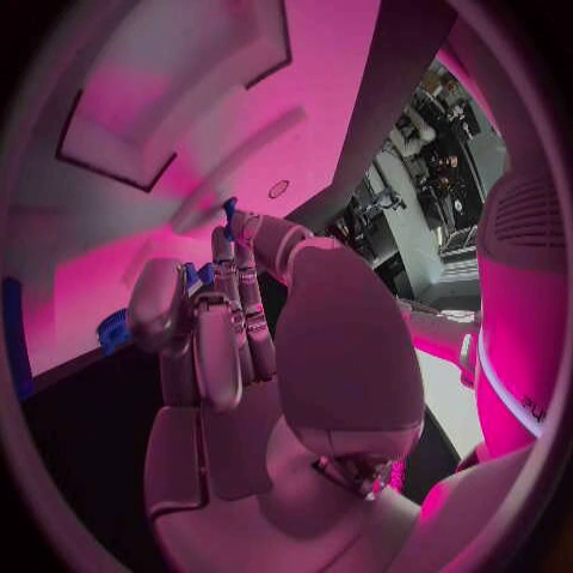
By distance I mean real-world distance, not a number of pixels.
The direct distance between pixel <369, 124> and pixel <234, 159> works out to 6 inches.
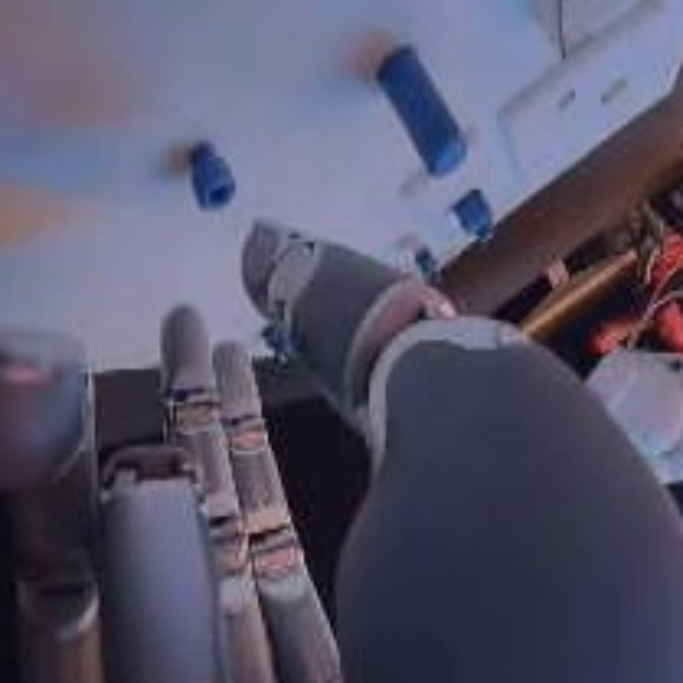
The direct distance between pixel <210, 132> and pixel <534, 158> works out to 10 inches.
